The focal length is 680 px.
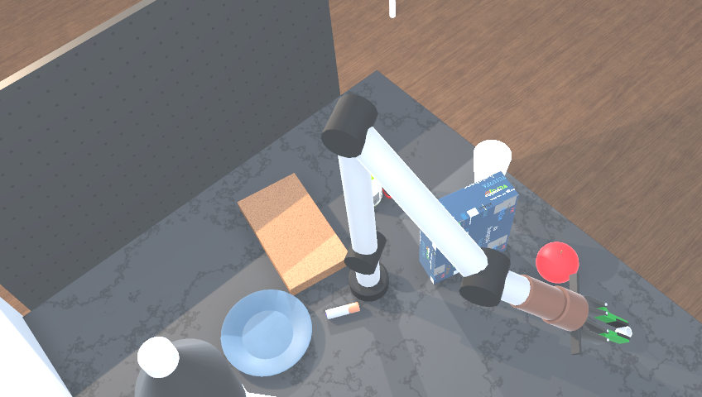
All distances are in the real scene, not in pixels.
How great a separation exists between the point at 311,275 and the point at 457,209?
33.1cm

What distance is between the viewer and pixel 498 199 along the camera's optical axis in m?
1.206

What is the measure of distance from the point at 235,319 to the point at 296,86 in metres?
0.728

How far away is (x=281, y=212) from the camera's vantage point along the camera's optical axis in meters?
1.432

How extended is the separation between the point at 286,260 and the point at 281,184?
188 millimetres

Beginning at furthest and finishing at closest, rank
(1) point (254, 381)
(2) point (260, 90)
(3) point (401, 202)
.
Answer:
1. (2) point (260, 90)
2. (1) point (254, 381)
3. (3) point (401, 202)

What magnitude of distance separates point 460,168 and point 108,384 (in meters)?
0.842

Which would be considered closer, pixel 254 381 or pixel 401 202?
pixel 401 202

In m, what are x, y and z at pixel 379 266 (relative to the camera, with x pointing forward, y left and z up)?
(1.341, -0.056, -0.135)

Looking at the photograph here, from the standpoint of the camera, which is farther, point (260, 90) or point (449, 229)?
point (260, 90)

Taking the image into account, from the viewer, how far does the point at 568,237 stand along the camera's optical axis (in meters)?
1.385

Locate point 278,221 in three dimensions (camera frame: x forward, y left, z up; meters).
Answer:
(1.422, 0.152, -0.048)

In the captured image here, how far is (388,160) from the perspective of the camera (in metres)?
0.934

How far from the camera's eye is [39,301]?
5.455 ft

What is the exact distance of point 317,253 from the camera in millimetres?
1373

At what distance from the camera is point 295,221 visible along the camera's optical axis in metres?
1.419

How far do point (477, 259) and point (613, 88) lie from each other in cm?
206.9

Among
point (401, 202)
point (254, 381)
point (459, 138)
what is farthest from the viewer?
point (459, 138)

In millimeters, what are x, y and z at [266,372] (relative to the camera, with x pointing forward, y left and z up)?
(1259, 157, -323)

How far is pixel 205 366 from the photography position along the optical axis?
60.0cm

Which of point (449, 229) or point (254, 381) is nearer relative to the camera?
point (449, 229)

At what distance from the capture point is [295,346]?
1.289m

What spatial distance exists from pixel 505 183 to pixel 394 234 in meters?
0.289
